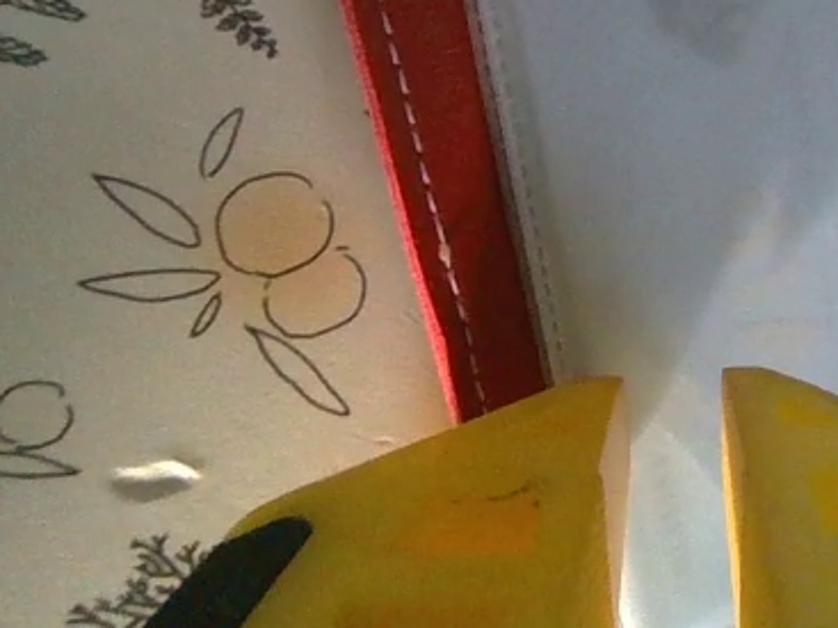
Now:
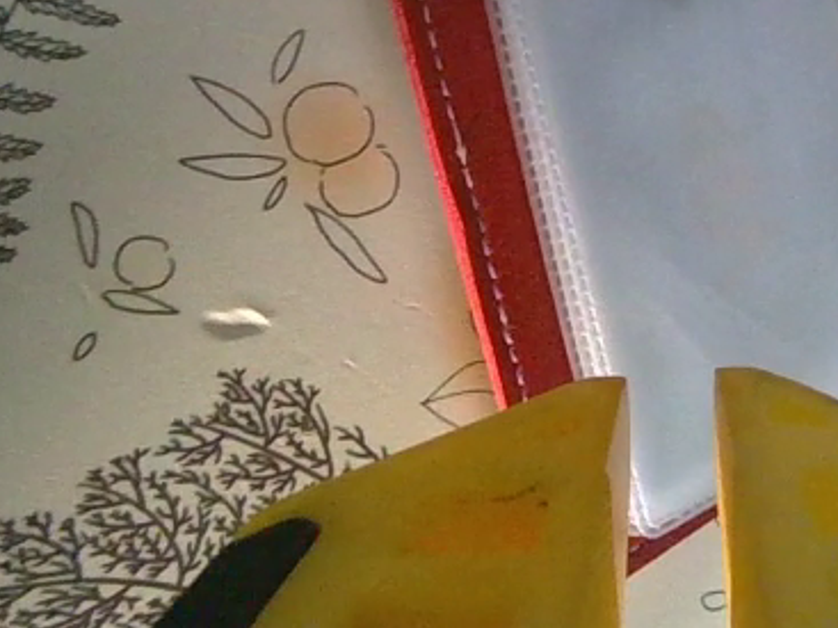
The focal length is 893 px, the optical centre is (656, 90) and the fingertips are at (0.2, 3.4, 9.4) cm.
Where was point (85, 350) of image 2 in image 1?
out of view
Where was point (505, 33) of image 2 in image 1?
[502, 101]
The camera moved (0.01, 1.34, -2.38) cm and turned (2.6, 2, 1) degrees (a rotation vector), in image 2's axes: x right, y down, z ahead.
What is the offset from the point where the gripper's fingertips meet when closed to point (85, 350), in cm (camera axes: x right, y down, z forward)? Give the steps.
Match in image 1: out of view, so can't triangulate
Depth ≈ 9.3 cm
Right of the camera = (x − centre x) × depth / focal length = (85 − 656) × 9.3 / 893 = -5.9 cm
Down from the camera = (y − centre y) × depth / focal length = (350 − 90) × 9.3 / 893 = 2.7 cm
Offset = (right, down, depth) − fingertips = (-5.9, 2.7, 9.3) − (0.2, 3.4, 9.4) = (-6.1, -0.7, -0.1) cm
Between the fingers? no
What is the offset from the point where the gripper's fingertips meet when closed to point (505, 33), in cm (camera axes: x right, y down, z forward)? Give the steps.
Match in image 1: (502, 101)
Lens distortion: small
Corrected for the turn = (502, 101) rotated by (-2.6, -2, -1) degrees = (470, 145)
Parallax in y = 145 − 33 = 112 px
Pixels from centre = 145 − 90 = 55 px
Depth = (focal length × move down − pixels from centre × move ahead) / parallax = (893 × 1.34 − 55 × (-2.38)) / 112 = (1196.62 − (-130.9)) / 112 = 1327.52 / 112 = 11.9 cm
Right of the camera = (x − centre x) × depth / focal length = (505 − 656) × 11.9 / 893 = -2.0 cm
Down from the camera = (y − centre y) × depth / focal length = (33 − 90) × 11.9 / 893 = -0.8 cm
Offset = (right, down, depth) − fingertips = (-2.0, -0.8, 11.9) − (0.2, 3.4, 9.4) = (-2.2, -4.2, 2.5) cm
Between the fingers? no
